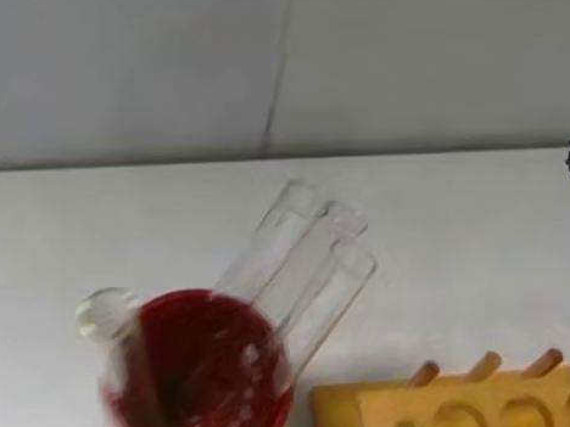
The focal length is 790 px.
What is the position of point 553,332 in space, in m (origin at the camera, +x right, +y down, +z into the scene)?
(0.152, 0.068, 0.470)

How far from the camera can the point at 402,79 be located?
1.533 ft

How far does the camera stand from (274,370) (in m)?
0.356

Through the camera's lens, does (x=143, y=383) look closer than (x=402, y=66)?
Yes

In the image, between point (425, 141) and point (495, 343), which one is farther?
point (425, 141)

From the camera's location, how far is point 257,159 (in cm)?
51.7

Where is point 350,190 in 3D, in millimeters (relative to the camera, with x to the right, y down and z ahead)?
(40, -15, 506)

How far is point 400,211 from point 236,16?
16.9 centimetres

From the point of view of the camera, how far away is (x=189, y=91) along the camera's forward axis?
1.474 ft

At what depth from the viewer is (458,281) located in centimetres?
48.1

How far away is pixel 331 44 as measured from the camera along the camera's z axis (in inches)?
17.09

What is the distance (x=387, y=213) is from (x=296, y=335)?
0.335 feet

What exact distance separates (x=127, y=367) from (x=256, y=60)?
0.186 metres

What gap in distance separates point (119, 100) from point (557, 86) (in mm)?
265

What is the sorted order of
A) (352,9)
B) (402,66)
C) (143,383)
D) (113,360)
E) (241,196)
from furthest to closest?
(241,196) → (402,66) → (352,9) → (143,383) → (113,360)

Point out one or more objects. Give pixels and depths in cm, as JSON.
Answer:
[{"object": "dark-red cup", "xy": [200, 394], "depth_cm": 39.5}]

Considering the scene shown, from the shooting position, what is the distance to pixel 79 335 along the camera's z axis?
1.422ft

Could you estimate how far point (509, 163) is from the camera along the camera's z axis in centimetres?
53.1
